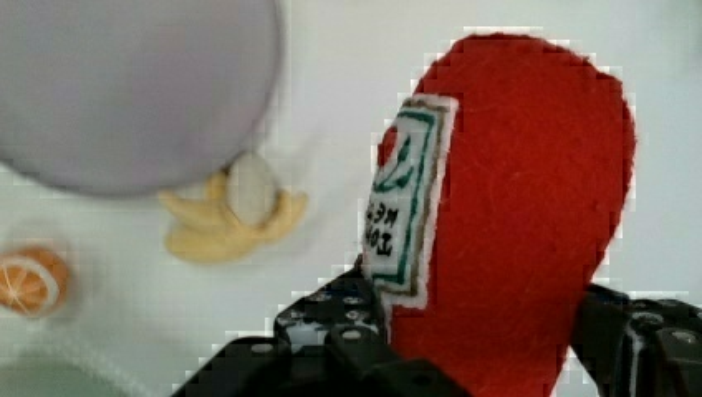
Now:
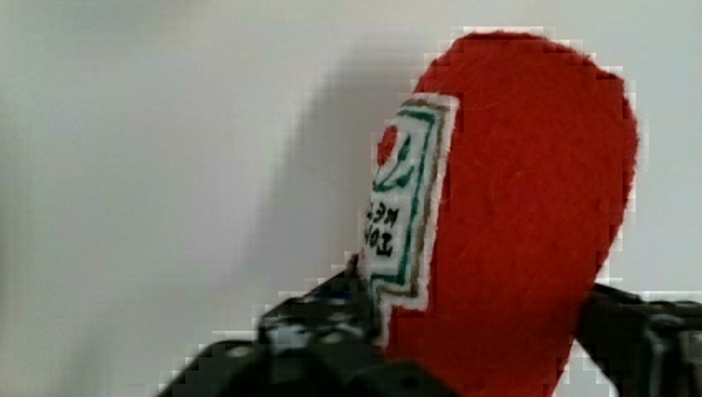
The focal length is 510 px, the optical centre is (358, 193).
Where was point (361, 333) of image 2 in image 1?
on the gripper
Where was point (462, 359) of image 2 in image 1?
moved
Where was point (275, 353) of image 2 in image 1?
on the gripper
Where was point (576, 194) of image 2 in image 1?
moved
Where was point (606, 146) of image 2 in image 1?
moved
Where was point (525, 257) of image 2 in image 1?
moved
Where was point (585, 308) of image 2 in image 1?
on the gripper
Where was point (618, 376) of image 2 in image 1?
on the gripper
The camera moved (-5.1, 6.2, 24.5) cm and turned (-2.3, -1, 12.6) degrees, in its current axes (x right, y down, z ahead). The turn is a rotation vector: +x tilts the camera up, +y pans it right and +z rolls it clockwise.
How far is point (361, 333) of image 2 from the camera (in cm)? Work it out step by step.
Same point in image 1: it moves with the camera, so can't triangulate
Estimated depth ≈ 11.4 cm
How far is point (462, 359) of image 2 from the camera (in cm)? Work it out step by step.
Same point in image 1: it moved, so can't triangulate
Estimated depth ≈ 14.6 cm
